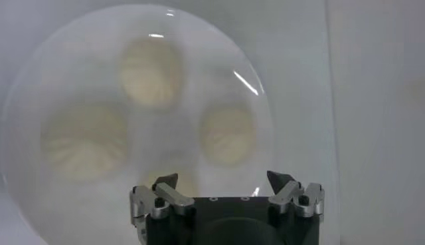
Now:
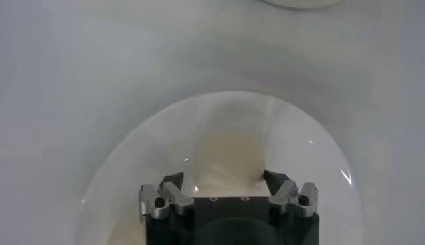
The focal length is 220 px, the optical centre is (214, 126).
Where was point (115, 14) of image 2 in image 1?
out of view
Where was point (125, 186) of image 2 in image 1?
[51, 95]
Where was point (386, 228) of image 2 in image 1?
[294, 125]
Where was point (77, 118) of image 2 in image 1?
out of view
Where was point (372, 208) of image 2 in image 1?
[281, 110]
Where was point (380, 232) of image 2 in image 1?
[289, 128]
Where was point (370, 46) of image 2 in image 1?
out of view
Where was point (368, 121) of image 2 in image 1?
[266, 40]
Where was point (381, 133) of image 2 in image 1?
[278, 49]
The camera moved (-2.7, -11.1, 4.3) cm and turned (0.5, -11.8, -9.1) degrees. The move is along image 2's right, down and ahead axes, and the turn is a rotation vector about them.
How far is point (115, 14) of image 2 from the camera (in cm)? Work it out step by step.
Same point in image 1: out of view, so can't triangulate
Depth ≈ 22.2 cm
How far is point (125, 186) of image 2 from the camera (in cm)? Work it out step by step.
Same point in image 1: (51, 95)
Lens distortion: small
With the camera's turn undone = (51, 95) rotated by (-0.5, 11.8, 9.1) degrees = (118, 81)
Disparity in y = 81 - 186 = -105 px
Pixels from centre = 81 - 126 = -45 px
Depth = (focal length · move down - pixels from centre · move ahead) / disparity = (220 · (-11.1) - (-45) · 4.3) / (-105) = (-2442 - (-193.5)) / (-105) = -2248.5 / (-105) = 21.4 cm
